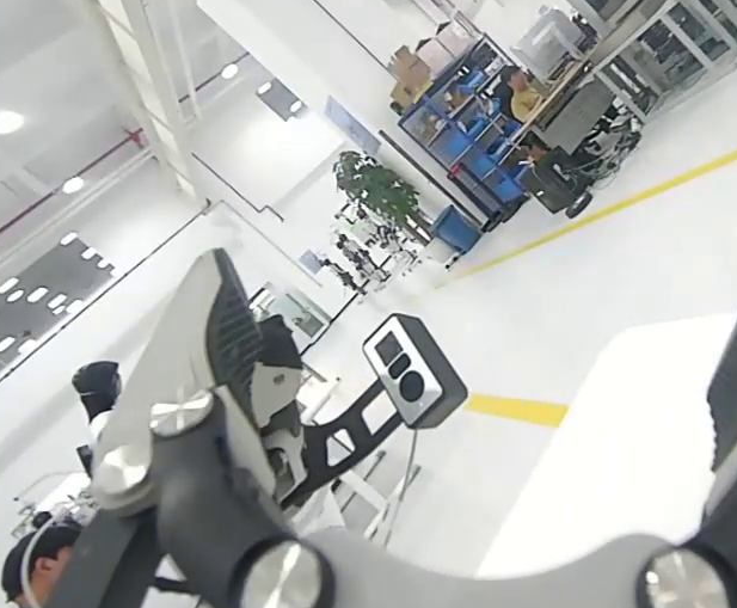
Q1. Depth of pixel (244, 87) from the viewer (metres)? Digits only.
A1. 7.29

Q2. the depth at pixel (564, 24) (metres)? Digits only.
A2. 3.76

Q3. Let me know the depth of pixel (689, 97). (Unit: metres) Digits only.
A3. 3.18

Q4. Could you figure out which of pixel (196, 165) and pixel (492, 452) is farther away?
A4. pixel (196, 165)

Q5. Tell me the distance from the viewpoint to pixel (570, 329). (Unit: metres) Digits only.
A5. 2.50

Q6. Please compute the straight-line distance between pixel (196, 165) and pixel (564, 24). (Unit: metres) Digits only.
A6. 5.43

